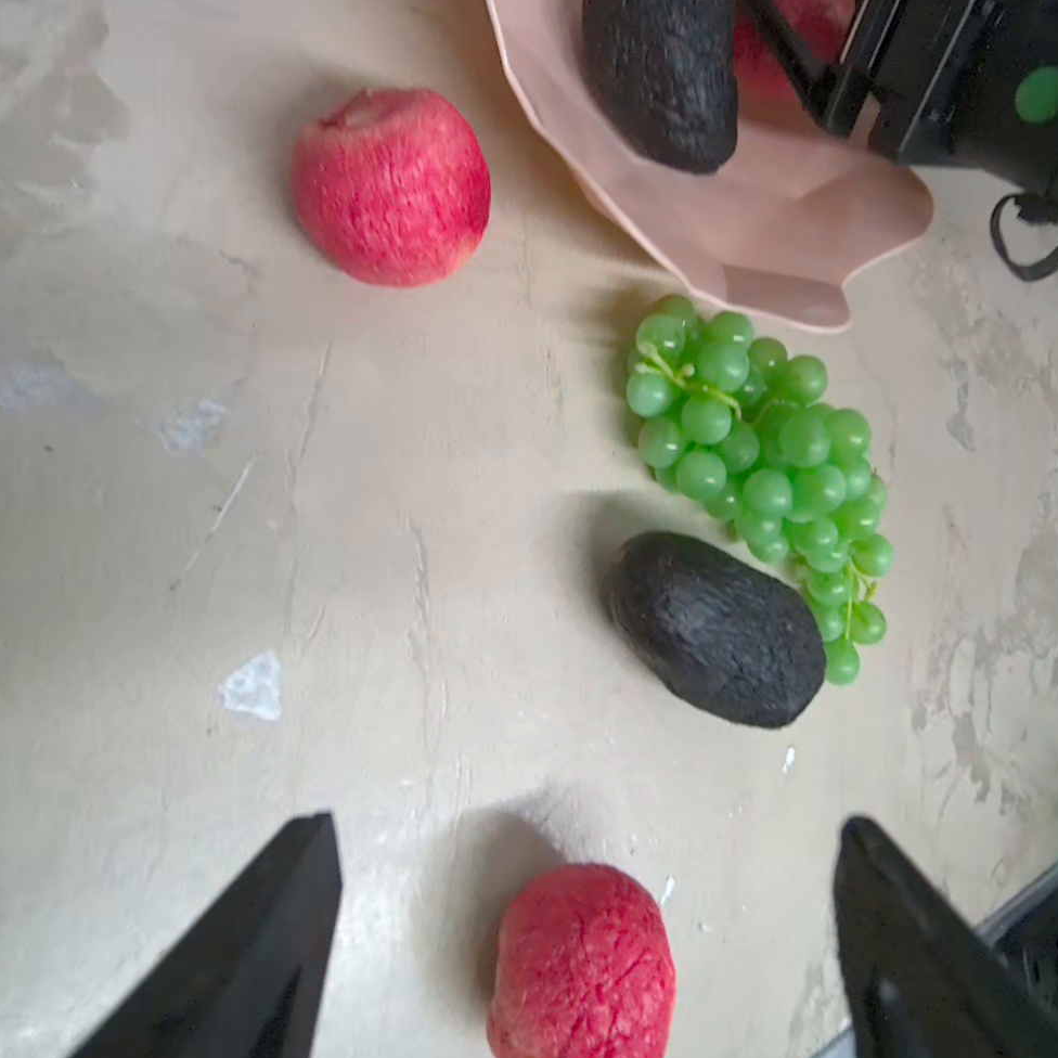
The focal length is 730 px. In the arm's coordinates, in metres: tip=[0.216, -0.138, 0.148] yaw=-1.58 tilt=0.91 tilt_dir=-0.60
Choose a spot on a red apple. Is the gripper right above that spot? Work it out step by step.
Red apple: pixel (394, 175)
Going straight down, the gripper lands at: (287, 749)
Error right in the picture ≈ 0.001 m
Error up in the picture ≈ 0.138 m
Picture right, in the arm's axes = (cos(yaw), sin(yaw)) = (cos(-1.58), sin(-1.58)) = (-0.009, -1.000)
Picture up, in the arm's axes = (-sin(yaw), cos(yaw)) = (1.000, -0.009)
Move = error right · picture right + error up · picture up = 0.001 · (-0.009, -1.000) + 0.138 · (1.000, -0.009) = (0.138, -0.002) m
Target = tip + move = (0.216, -0.138) + (0.138, -0.002) = (0.354, -0.140) m
Length of the move = √(0.138² + (-0.002)²) = 0.138 m
Lined up (within 0.02 m)? 0.138 ≥ 0.02, so no
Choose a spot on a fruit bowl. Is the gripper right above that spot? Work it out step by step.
Fruit bowl: pixel (805, 210)
Going straight down, the gripper lands at: (287, 749)
Error right in the picture ≈ 0.200 m
Error up in the picture ≈ 0.205 m
Picture right, in the arm's axes = (cos(yaw), sin(yaw)) = (cos(-1.58), sin(-1.58)) = (-0.009, -1.000)
Picture up, in the arm's axes = (-sin(yaw), cos(yaw)) = (1.000, -0.009)
Move = error right · picture right + error up · picture up = 0.200 · (-0.009, -1.000) + 0.205 · (1.000, -0.009) = (0.203, -0.202) m
Target = tip + move = (0.216, -0.138) + (0.203, -0.202) = (0.419, -0.340) m
Length of the move = √(0.203² + (-0.202)²) = 0.286 m
Lined up (within 0.02 m)? 0.286 ≥ 0.02, so no
